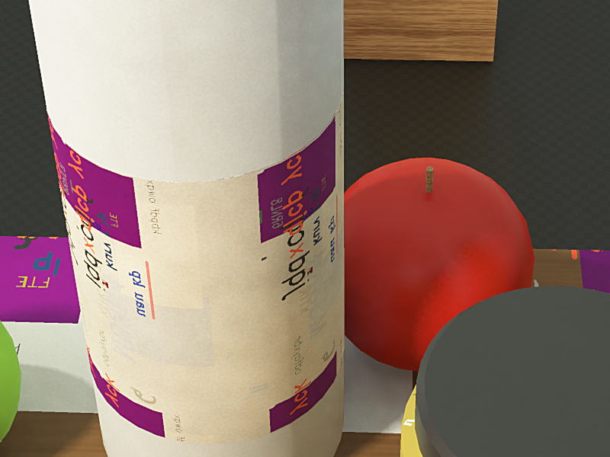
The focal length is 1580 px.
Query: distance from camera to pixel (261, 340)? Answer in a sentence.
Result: Pixel (261, 340) sits about 48.5 centimeters away.
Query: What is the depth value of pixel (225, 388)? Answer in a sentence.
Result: Its depth is about 49.6 centimeters.
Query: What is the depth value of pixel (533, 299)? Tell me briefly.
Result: Around 40.9 centimeters.
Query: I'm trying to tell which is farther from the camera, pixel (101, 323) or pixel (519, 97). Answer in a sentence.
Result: Pixel (519, 97) is deeper.
